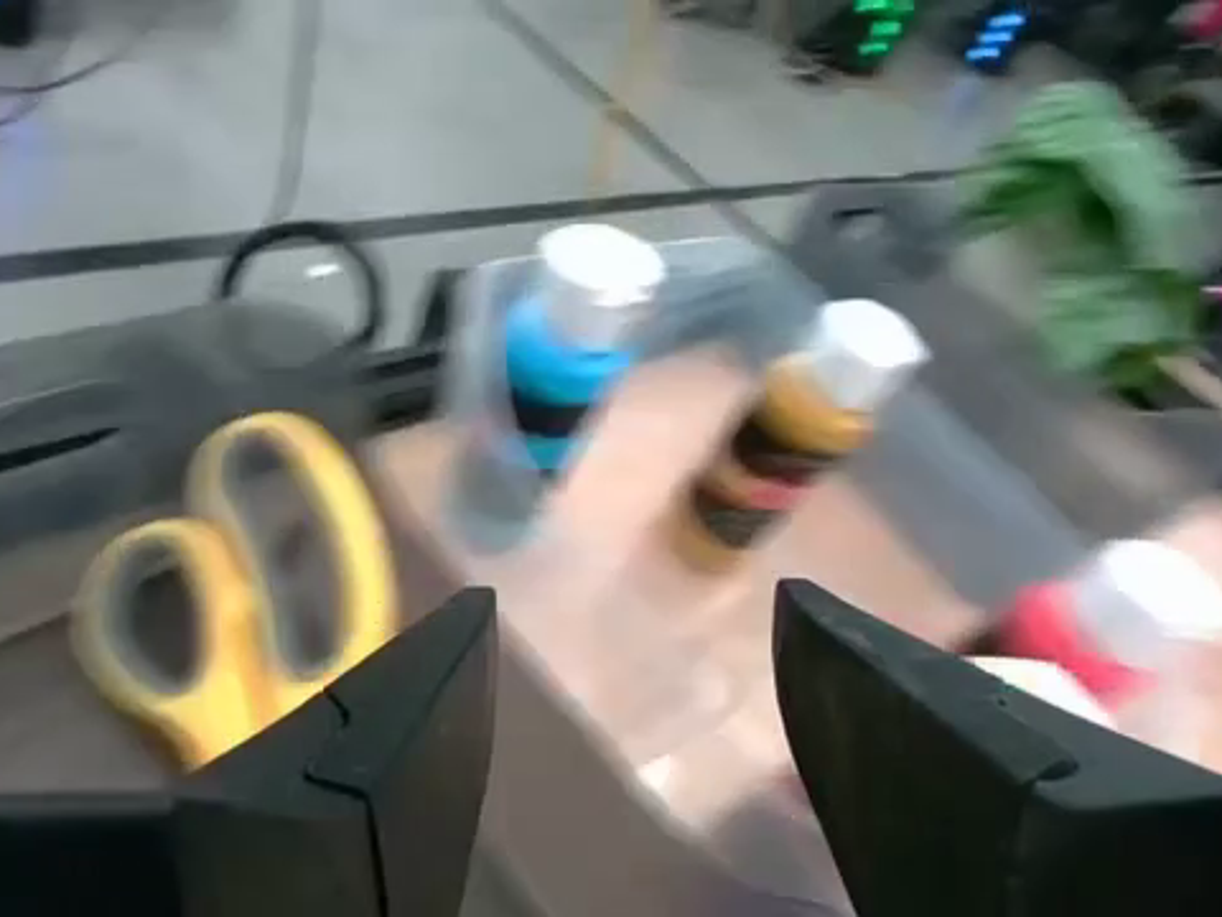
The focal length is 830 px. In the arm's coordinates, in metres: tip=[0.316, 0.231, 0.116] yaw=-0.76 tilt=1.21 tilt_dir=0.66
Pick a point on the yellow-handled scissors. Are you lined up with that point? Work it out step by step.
Yellow-handled scissors: pixel (230, 599)
Spot straight below the gripper: below the image
Gap right in the image ≈ -0.055 m
Gap up in the image ≈ 0.048 m
Image right, in the arm's axes = (cos(yaw), sin(yaw)) = (cos(-0.76), sin(-0.76)) = (0.725, -0.689)
Image up, in the arm's axes = (-sin(yaw), cos(yaw)) = (0.689, 0.725)
Move = gap right × image right + gap up × image up = -0.055 × (0.725, -0.689) + 0.048 × (0.689, 0.725) = (-0.007, 0.073) m
New position = tip + move = (0.316, 0.231) + (-0.007, 0.073) = (0.309, 0.304) m
Length of the move = √((-0.007)² + 0.073²) = 0.073 m
Lined up (within 0.02 m)? 0.073 ≥ 0.02, so no
